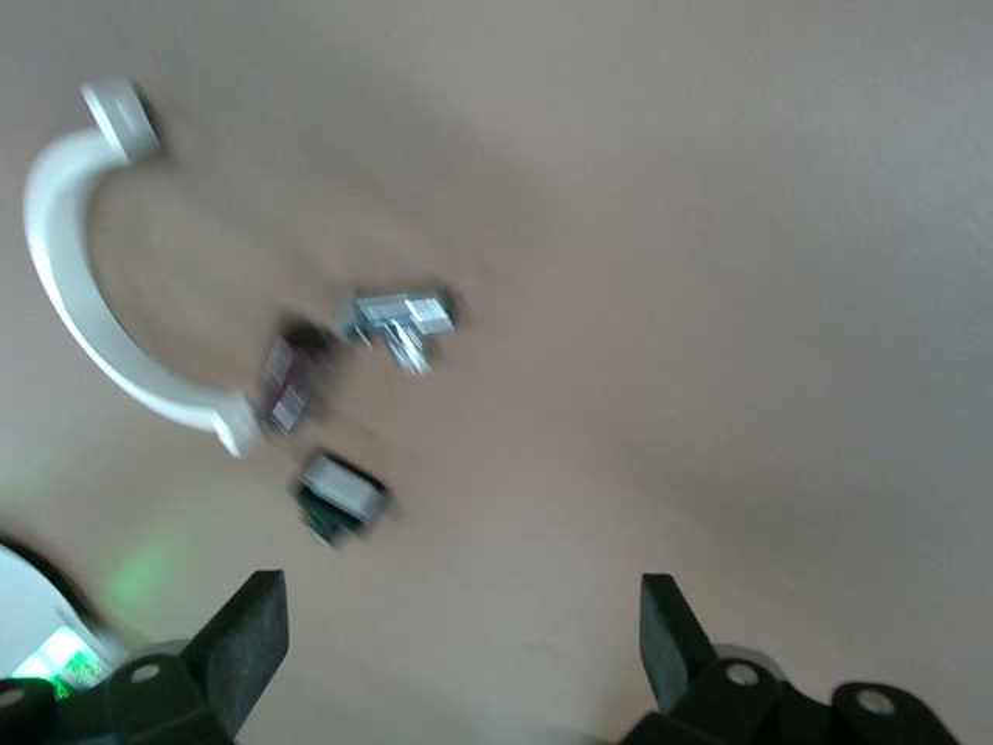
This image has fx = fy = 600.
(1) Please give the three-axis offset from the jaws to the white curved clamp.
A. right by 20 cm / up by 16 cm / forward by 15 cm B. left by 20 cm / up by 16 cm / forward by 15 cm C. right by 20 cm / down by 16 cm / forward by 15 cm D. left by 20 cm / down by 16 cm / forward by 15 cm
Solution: B
